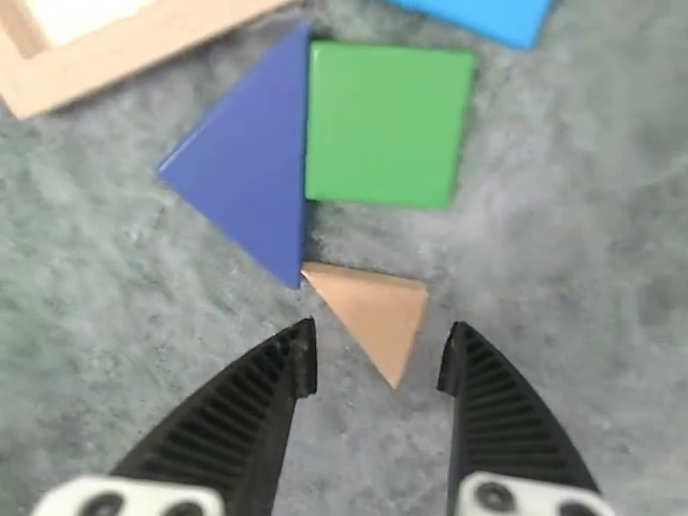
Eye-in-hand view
**Question:** Ranking the small tan triangle at (x=373, y=310) and the green square at (x=387, y=124) by distance from the camera, which comes out farther? Answer in a sentence.
**Answer:** The small tan triangle is the farther one.

**Question:** Ranking the dark blue triangle at (x=252, y=173) and the point at (x=424, y=470) by distance from the camera, which comes out farther? Answer in a sentence.
**Answer:** The point at (x=424, y=470) is the farther one.

**Question:** Estimate the camera's range to the point at (x=289, y=226). Tell me briefly.
**Answer:** Roughly 12.0 centimetres.

**Question:** From the camera's viewpoint, is the point at (x=284, y=59) closer in than the point at (x=668, y=202)? Return a boolean.
**Answer:** true

**Question:** Estimate how far from the lens the point at (x=264, y=140) is. Tell me briefly.
**Answer:** 11.2 centimetres from the camera.

**Question:** the depth at the point at (x=346, y=74)? Tell me briefly.
**Answer:** 10.7 centimetres from the camera.

**Question:** Does the point at (x=210, y=79) fall at a range of less than 8 centimetres from the camera? Return a boolean.
**Answer:** false

